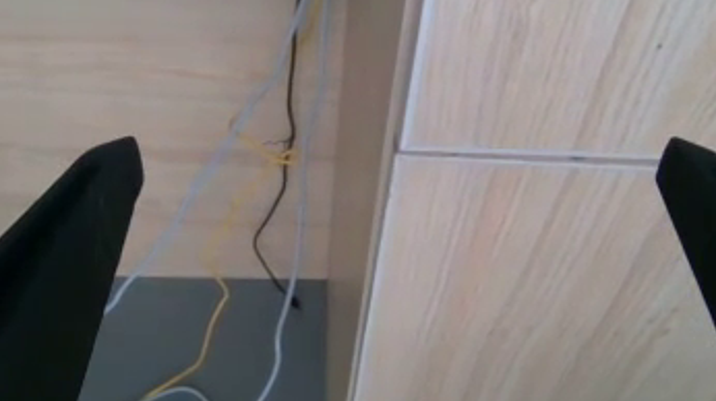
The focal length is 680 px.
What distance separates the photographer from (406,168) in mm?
383

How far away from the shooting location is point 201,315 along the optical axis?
1.16 m

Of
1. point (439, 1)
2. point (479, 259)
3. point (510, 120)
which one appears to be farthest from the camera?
point (479, 259)

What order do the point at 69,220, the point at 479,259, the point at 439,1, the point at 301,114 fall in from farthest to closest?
the point at 301,114 > the point at 479,259 > the point at 439,1 > the point at 69,220

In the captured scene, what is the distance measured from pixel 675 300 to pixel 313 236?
706 mm

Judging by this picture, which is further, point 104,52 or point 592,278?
point 104,52

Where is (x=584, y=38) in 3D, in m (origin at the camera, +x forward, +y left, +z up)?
(0.313, -0.106, 0.075)

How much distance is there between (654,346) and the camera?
1.768ft

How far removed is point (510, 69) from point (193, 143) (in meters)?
0.72

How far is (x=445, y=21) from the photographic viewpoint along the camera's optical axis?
303 millimetres

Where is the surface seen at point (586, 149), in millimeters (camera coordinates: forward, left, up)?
(376, -127, 27)

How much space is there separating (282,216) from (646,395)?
644 mm

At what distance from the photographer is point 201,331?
114.2 centimetres

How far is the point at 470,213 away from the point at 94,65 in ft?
2.12

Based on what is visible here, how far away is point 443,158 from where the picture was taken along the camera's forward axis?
14.89 inches

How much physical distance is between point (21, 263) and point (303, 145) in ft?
2.92

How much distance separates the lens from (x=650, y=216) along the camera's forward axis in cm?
42.8

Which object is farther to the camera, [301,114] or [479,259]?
[301,114]

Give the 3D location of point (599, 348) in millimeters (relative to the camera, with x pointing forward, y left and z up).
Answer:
(538, -192, -118)

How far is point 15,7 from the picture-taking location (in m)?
0.82

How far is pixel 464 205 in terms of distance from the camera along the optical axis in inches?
16.31

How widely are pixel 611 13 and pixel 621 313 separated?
0.909 feet

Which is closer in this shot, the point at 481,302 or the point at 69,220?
the point at 69,220
